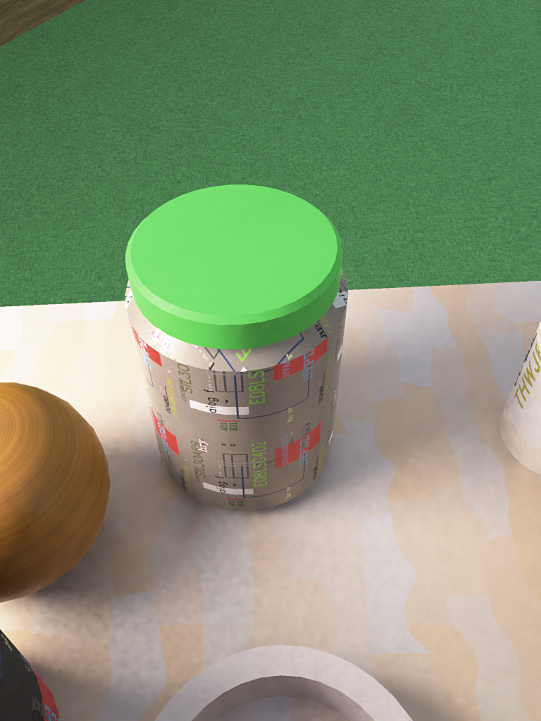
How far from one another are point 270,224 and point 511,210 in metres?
1.86

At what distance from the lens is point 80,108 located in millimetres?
2336

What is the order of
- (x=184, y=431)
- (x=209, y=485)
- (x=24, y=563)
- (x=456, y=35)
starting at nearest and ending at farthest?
(x=24, y=563), (x=184, y=431), (x=209, y=485), (x=456, y=35)

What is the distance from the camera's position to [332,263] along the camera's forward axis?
0.22 m

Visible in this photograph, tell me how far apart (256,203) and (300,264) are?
0.121 feet

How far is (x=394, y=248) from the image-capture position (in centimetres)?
181.0

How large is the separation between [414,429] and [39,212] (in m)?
1.83

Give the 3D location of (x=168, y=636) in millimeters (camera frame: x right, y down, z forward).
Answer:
(-39, 105, 253)

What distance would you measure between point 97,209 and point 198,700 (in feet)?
6.14

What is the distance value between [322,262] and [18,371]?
195mm

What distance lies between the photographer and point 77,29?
278.5cm

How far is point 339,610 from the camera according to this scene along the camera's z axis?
259 mm

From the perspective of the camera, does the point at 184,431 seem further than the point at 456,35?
No

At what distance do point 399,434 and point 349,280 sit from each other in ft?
4.72

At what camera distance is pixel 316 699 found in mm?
234

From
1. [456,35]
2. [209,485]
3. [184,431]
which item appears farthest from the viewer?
[456,35]

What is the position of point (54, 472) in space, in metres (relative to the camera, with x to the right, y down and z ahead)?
(-0.074, 0.038, 0.227)

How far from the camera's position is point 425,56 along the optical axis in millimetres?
2585

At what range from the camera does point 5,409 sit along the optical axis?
0.23 metres

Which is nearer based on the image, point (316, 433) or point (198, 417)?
point (198, 417)

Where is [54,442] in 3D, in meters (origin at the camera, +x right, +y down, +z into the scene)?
(-0.075, 0.029, 0.232)

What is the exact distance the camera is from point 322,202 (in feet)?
6.41
